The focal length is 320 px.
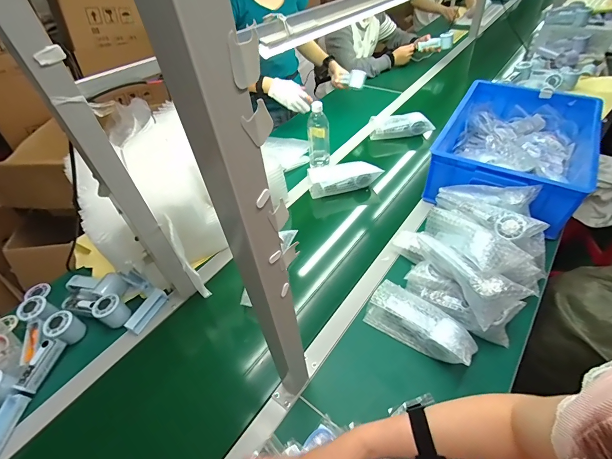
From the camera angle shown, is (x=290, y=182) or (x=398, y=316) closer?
(x=398, y=316)

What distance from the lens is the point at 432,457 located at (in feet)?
1.313

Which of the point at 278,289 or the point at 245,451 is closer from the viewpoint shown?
the point at 278,289

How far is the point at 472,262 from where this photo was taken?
23.41 inches

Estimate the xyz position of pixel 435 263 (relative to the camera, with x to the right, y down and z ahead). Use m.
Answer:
(0.272, 0.070, 0.680)

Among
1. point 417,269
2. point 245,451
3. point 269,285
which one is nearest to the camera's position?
point 269,285

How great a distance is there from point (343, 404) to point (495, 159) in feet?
2.308

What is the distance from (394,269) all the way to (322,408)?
1.129 ft

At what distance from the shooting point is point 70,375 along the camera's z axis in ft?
2.256

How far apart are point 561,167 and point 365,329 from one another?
0.714 meters

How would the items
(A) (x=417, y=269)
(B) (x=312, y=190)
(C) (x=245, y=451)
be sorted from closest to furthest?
(C) (x=245, y=451)
(A) (x=417, y=269)
(B) (x=312, y=190)

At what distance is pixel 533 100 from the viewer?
98.7 centimetres

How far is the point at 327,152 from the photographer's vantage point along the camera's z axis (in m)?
1.044

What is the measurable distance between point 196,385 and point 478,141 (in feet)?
3.849

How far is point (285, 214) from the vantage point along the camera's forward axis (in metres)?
0.325

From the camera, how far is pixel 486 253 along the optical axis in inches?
22.83

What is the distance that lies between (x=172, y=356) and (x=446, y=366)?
2.426ft

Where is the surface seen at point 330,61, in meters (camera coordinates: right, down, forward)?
(0.097, -0.666, 1.288)

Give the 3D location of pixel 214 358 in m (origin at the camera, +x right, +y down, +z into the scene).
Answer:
(-0.282, 0.400, 1.005)

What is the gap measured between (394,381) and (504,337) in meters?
0.231

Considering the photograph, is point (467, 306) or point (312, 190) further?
point (312, 190)

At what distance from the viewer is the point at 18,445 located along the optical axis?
1.924ft

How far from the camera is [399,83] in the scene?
142.1 cm
